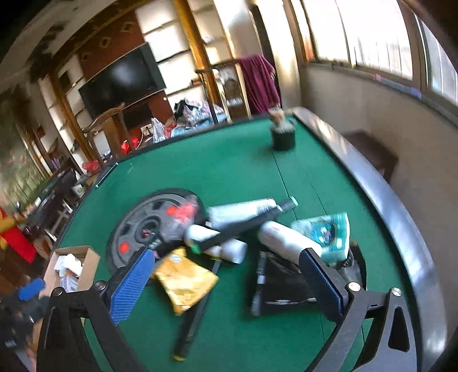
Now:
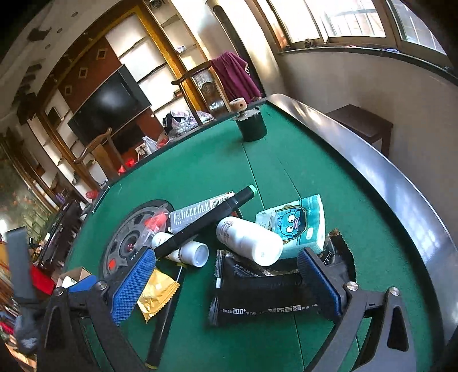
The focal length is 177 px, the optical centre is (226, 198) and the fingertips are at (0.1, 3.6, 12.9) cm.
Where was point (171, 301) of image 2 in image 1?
[209, 294]
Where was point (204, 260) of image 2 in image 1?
[242, 257]
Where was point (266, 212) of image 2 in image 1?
[300, 222]
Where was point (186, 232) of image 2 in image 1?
[232, 231]
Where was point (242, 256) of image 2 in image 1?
[282, 258]
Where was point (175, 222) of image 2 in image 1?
[215, 218]
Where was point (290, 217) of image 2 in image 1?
[322, 229]
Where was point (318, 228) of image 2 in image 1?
[345, 240]
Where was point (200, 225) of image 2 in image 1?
[246, 226]
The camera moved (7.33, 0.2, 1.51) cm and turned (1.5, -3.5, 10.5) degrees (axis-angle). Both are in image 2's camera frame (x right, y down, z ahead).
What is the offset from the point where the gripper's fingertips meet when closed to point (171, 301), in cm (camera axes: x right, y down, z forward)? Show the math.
In image 1: (209, 294)
Lens distortion: too large to triangulate
Estimated depth ~ 17.5 cm
Right of the camera ~ -6.4 cm
Down from the camera ~ 12.2 cm
Offset = (right, down, depth) - fingertips = (-6.4, 12.2, 17.5) - (0.1, 3.6, 12.9) = (-6.5, 8.6, 4.6) cm
Would closing now pinch that exact spot? no
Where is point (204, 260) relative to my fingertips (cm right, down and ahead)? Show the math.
In image 1: (242, 257)
Lens distortion: small
Corrected for the turn = (242, 257) rotated by (-1.5, 3.5, -10.5) degrees = (264, 258)
Shift in x = 264 - 204 = 60 px
Pixels from centre = 264 - 226 = 38 px
Depth = (focal length * move right - pixels from centre * move ahead) / shift = (177 * 7.33 - 38 * 1.51) / 60 = (1297.41 - 57.38) / 60 = 1240.03 / 60 = 20.7 cm
Right of the camera ~ -2.7 cm
Down from the camera ~ 7.6 cm
Offset = (right, down, depth) - fingertips = (-2.7, 7.6, 20.7) - (0.1, 3.6, 12.9) = (-2.8, 4.0, 7.8) cm
Would closing now pinch that exact spot? no
